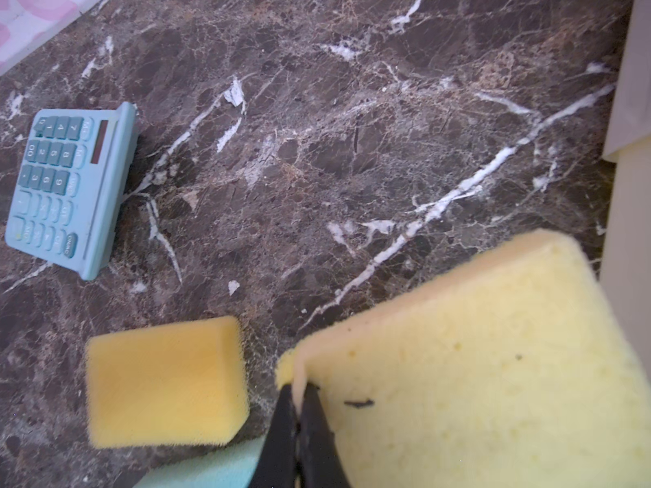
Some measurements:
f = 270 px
What's the real length of the pale sponge @ (167, 385), longest dimension? (in centimetres) 11.0
For the pale sponge @ (167, 385) and the calculator @ (77, 158), whose distance to the camera is larger? calculator
how far between the pale sponge @ (167, 385) and the calculator @ (77, 158)
(in centimetres) 17.8
